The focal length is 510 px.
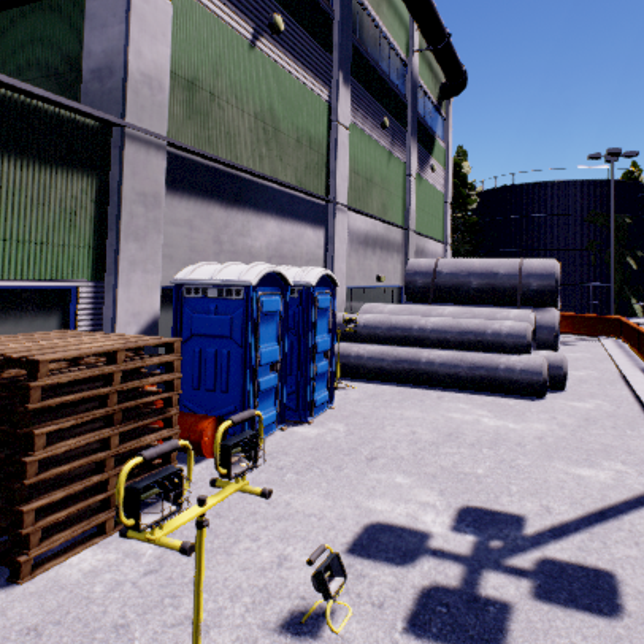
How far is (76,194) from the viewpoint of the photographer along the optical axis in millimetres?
7551

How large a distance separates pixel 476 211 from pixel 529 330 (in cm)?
4112

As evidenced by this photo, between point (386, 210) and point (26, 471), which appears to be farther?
point (386, 210)

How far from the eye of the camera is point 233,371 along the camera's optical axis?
8466mm

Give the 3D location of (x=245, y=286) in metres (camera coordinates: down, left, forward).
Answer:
(-0.62, 1.22, 8.30)

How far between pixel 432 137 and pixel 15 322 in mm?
23630

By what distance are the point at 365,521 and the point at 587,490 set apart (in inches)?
124

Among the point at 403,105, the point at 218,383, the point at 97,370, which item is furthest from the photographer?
the point at 403,105

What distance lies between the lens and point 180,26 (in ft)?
29.5

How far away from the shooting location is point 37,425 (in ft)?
16.3

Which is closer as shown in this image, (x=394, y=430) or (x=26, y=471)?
(x=26, y=471)

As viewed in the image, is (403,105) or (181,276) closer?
(181,276)

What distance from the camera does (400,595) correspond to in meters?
4.72

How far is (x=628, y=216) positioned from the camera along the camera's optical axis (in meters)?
42.2

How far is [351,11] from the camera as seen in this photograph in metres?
15.2

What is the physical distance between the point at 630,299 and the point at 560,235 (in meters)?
8.12

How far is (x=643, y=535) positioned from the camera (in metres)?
5.72

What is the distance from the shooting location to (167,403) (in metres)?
6.61

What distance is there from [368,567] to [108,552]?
2558 millimetres

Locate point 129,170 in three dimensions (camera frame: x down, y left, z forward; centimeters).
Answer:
(-245, 305, 806)

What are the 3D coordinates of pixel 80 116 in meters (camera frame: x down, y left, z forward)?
(-3.07, 3.57, 7.44)

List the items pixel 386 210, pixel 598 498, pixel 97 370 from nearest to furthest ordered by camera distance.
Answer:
1. pixel 97 370
2. pixel 598 498
3. pixel 386 210

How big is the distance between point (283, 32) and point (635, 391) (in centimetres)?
1273
